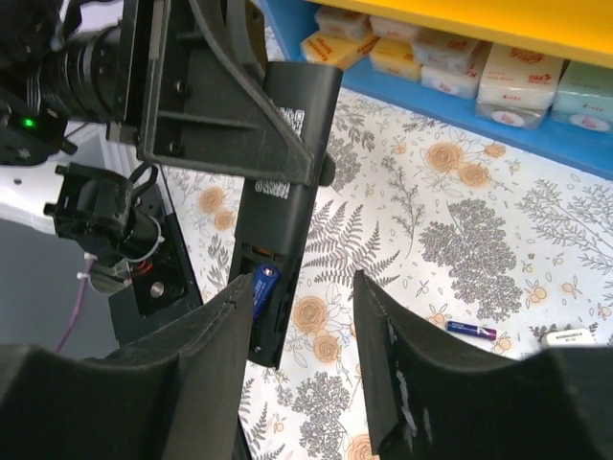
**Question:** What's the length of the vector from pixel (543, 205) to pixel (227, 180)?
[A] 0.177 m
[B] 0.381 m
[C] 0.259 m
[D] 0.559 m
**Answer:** [B] 0.381 m

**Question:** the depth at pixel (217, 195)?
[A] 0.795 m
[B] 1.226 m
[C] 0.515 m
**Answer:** [C] 0.515 m

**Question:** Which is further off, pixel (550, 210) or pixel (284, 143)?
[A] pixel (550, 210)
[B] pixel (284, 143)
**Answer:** [A] pixel (550, 210)

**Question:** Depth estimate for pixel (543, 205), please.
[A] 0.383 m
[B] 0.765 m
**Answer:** [A] 0.383 m

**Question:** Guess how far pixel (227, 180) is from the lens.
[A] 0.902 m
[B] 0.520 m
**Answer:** [B] 0.520 m

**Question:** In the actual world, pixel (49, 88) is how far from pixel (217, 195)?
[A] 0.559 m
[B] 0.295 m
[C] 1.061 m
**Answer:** [B] 0.295 m

